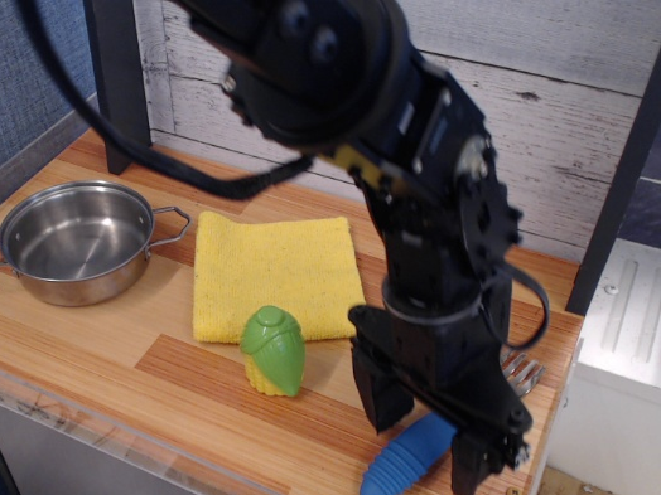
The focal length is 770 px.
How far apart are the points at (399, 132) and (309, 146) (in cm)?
3.9
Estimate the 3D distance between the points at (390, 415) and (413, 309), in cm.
10.7
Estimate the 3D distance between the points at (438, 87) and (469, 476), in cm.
18.1
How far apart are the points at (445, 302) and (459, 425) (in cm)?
7.3
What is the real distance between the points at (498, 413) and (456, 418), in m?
0.03
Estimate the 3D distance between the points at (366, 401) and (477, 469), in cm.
7.2
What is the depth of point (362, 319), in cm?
36.9
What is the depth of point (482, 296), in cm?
31.4
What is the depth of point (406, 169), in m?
0.24
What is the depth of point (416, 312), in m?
0.30
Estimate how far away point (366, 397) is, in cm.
38.6
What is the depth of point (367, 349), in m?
0.37
